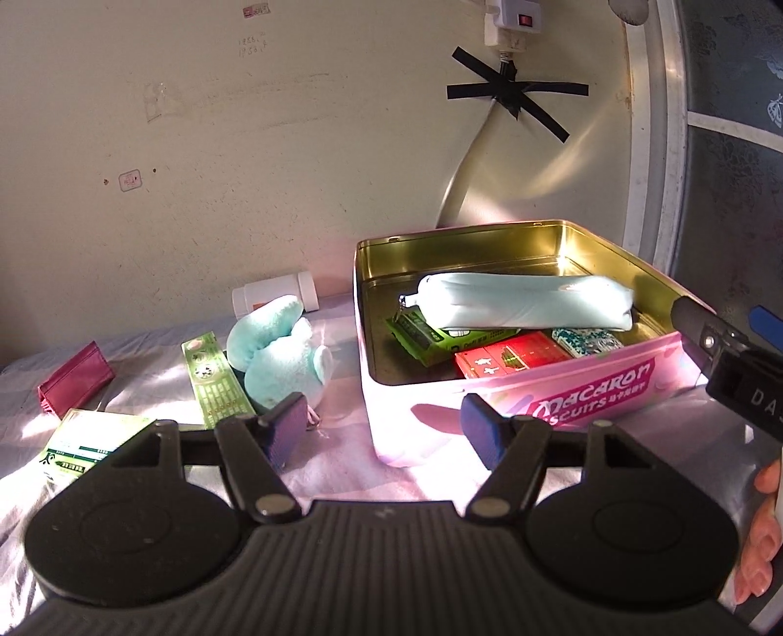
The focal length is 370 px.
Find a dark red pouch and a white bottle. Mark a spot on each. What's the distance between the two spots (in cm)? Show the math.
Dark red pouch: at (85, 374), depth ≈ 31.5 cm
White bottle: at (251, 297), depth ≈ 42.1 cm
Offset in the image plane ≈ 20.5 cm
Depth offset = 42.1 − 31.5 = 10.6 cm
Distance = √(offset in the image plane² + depth offset²) = √(20.5² + 10.6²) = 23.1 cm
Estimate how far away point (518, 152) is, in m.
0.440
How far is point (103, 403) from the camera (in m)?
0.309
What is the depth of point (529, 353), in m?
0.284
